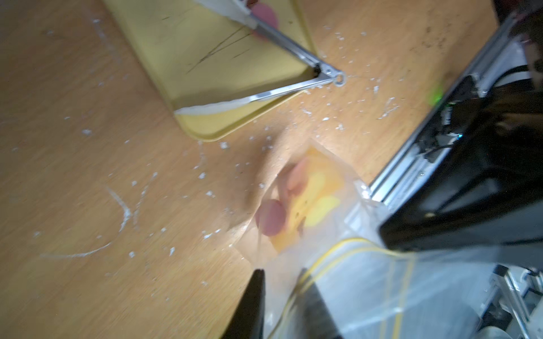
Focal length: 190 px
**Would the hand remain short of the yellow tray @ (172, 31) following a 11 centimeters forward move along its axis? Reply YES or NO.**
YES

**Would the jaws have to travel up or down in the wrist-cam image to be aimed directly at the yellow tray?**
up

**How far apart sideways are the gripper tips and the yellow tray, and in what direction (cm)? Number only. Use signs: + is right.**
-12.8

